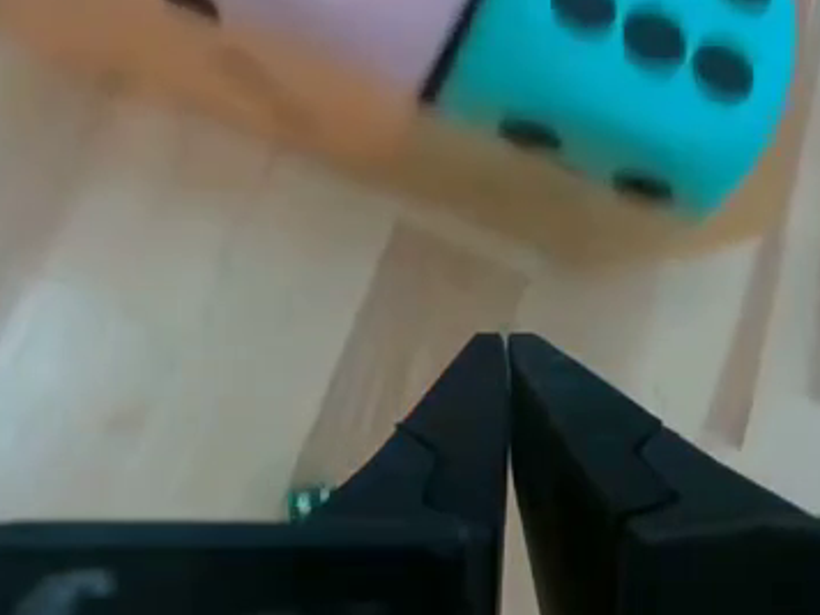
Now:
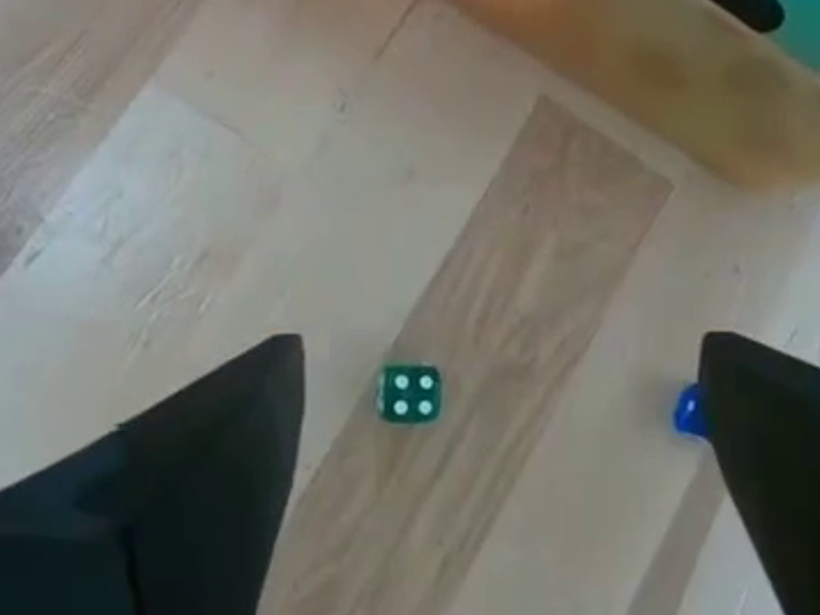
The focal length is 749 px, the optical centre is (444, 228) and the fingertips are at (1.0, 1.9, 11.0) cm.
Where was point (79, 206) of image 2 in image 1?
out of view
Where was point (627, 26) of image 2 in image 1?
[446, 167]
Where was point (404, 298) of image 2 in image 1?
[300, 422]
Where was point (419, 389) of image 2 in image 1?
[318, 502]
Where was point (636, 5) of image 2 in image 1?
[446, 155]
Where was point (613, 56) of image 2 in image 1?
[447, 184]
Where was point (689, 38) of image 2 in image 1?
[494, 171]
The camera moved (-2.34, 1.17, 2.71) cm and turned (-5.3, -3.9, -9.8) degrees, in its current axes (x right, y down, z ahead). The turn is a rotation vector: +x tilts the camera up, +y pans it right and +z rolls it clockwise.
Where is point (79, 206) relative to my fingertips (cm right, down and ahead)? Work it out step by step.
Same point in image 1: out of view, so can't triangulate
Depth by eye ~ 17.9 cm
Right of the camera = (x - centre x) * depth / focal length = (79 - 444) * 17.9 / 749 = -8.7 cm
Down from the camera = (y - centre y) * depth / focal length = (206 - 228) * 17.9 / 749 = -0.5 cm
Offset = (right, down, depth) - fingertips = (-8.7, -0.5, 17.9) - (1.0, 1.9, 11.0) = (-9.7, -2.4, 6.9) cm
Between the fingers? no
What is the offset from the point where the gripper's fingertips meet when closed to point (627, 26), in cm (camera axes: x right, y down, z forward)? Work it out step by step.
Same point in image 1: (446, 167)
Lens distortion: small
Corrected for the turn = (446, 167) rotated by (5.3, 3.9, 9.8) degrees = (514, 102)
Shift in x = 514 - 627 = -113 px
Pixels from centre = 514 - 444 = 70 px
Depth = (focal length * move right - pixels from centre * move ahead) / shift = (749 * (-2.34) - 70 * 2.71) / (-113) = (-1752.66 - 189.7) / (-113) = -1942.36 / (-113) = 17.2 cm
Right of the camera = (x - centre x) * depth / focal length = (627 - 444) * 17.2 / 749 = 4.2 cm
Down from the camera = (y - centre y) * depth / focal length = (26 - 228) * 17.2 / 749 = -4.6 cm
Offset = (right, down, depth) - fingertips = (4.2, -4.6, 17.2) - (1.0, 1.9, 11.0) = (3.2, -6.5, 6.2) cm
Between the fingers? no
